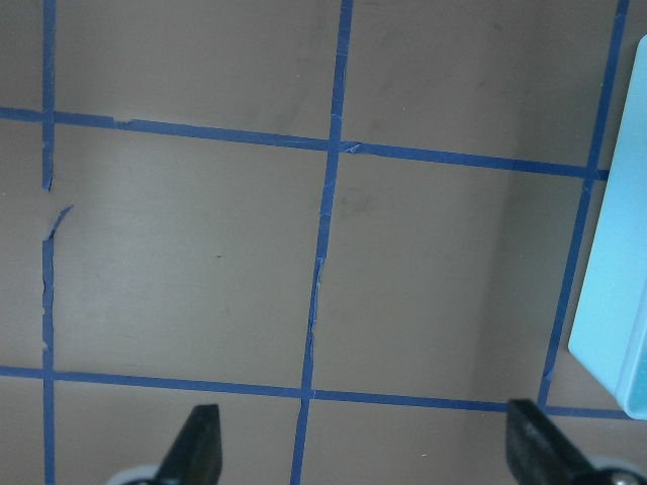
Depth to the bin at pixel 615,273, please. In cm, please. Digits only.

40.1

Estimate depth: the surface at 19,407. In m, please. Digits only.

0.452

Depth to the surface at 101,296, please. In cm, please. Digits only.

43.4

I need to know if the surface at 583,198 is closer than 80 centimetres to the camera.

Yes

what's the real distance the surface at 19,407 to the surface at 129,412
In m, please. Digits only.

0.106

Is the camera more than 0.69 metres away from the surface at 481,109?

No

